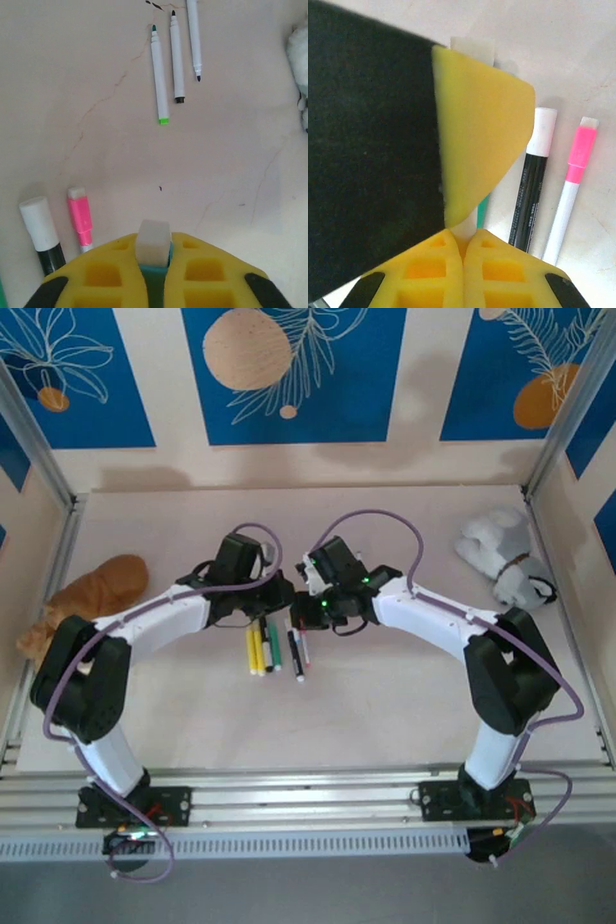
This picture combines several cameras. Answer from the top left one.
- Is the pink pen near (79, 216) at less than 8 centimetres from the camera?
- No.
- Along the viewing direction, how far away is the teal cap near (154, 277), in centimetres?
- Roughly 6.8 centimetres from the viewpoint.
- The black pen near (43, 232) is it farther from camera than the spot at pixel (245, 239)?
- No.
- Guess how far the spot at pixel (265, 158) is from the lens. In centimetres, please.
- That's 36.7 centimetres.
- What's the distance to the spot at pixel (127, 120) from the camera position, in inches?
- The spot at pixel (127, 120) sits about 8.3 inches away.
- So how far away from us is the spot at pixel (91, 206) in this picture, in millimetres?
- About 190 millimetres from the camera.
